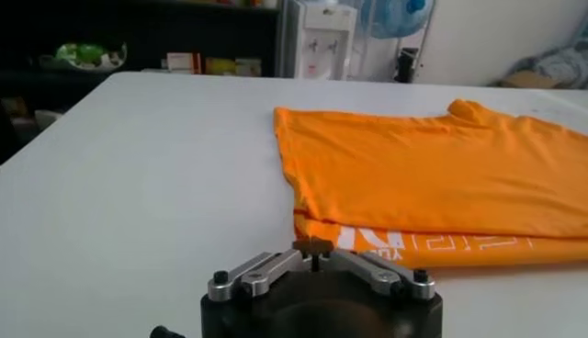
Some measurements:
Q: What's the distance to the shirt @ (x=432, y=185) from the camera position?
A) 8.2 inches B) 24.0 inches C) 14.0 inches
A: C
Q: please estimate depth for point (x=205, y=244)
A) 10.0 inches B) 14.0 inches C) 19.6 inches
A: A
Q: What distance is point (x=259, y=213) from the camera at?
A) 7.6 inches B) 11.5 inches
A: B
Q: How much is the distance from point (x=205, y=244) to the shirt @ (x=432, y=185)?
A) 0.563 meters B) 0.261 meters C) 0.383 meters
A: B
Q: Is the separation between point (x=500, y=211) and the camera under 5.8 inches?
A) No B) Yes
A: A
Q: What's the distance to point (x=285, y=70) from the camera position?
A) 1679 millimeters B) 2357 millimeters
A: A
